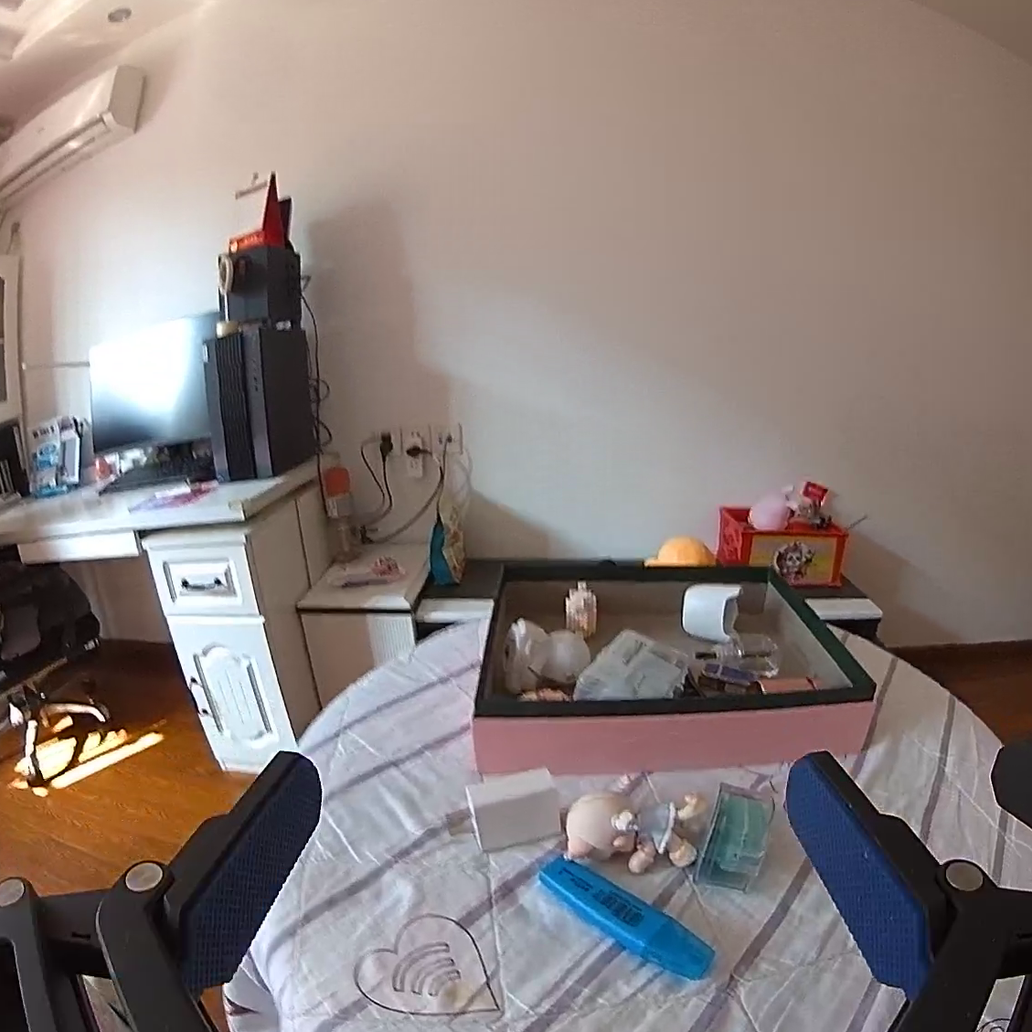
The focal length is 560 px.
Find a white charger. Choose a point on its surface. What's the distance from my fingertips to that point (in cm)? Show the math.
Where the fingertips would meet: pixel (548, 740), depth: about 13.1 cm
White charger: pixel (513, 811), depth: about 30.0 cm
Forward = object depth - fingertip depth = 30.0 - 13.1 = 16.9 cm
Right of the fingertips: about -2.0 cm
Down from the fingertips: about 8.8 cm
Distance = sqrt(forward^2 + right^2 + down^2) = sqrt(16.9^2 + (-2.0)^2 + 8.8^2) = 19.2 cm
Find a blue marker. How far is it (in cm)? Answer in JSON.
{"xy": [624, 918], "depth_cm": 24.3}
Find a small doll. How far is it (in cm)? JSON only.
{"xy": [622, 824], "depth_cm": 27.7}
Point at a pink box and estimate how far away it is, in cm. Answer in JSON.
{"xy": [673, 742], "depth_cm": 35.8}
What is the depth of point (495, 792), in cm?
30.3
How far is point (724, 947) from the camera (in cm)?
23.4
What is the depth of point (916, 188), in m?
1.166
